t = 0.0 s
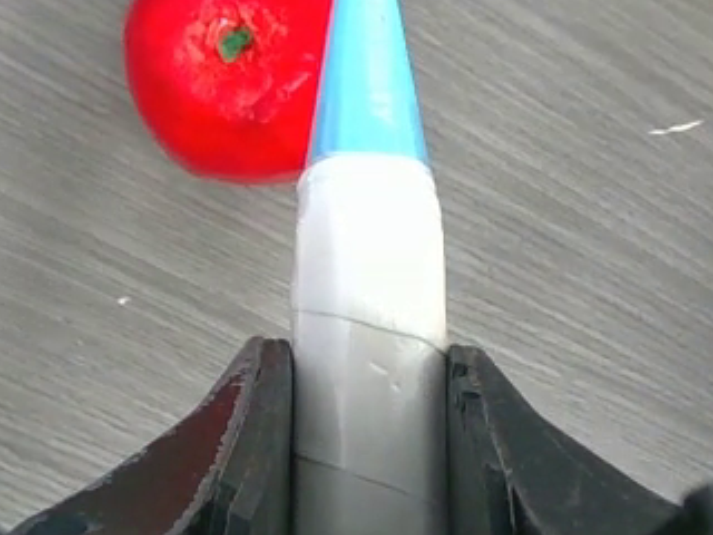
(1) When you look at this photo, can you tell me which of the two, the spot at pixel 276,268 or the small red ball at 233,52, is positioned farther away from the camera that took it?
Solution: spot at pixel 276,268
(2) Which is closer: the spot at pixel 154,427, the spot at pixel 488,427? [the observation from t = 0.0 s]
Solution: spot at pixel 488,427
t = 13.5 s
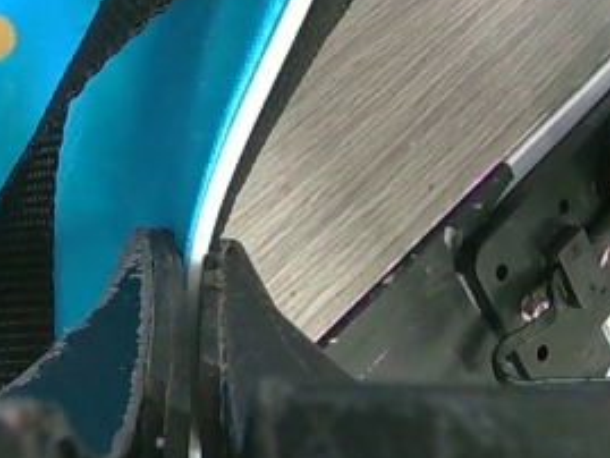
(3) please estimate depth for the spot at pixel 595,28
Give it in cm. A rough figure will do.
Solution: 37
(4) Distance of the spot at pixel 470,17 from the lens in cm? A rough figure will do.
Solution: 33
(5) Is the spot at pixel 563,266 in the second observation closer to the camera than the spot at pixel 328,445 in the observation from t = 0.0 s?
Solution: no
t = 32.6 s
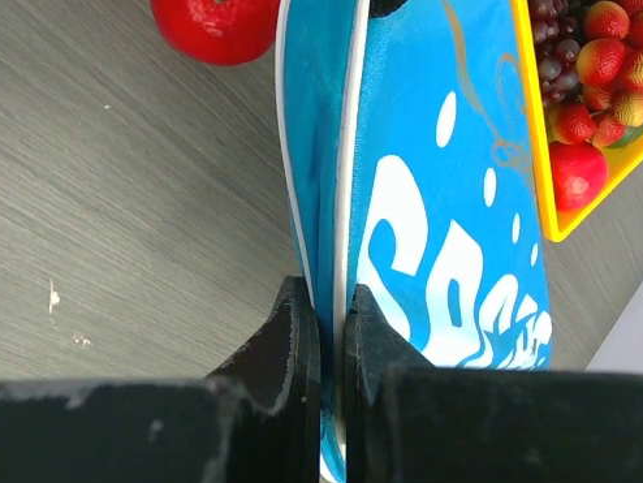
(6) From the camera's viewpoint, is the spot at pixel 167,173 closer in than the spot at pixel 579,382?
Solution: no
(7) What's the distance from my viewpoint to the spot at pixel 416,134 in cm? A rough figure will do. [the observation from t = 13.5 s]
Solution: 32
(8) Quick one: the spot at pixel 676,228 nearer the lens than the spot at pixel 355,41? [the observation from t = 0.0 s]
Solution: no
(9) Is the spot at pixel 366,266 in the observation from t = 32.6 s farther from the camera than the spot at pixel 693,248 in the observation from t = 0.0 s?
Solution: no
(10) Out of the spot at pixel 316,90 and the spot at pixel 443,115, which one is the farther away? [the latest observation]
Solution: spot at pixel 443,115
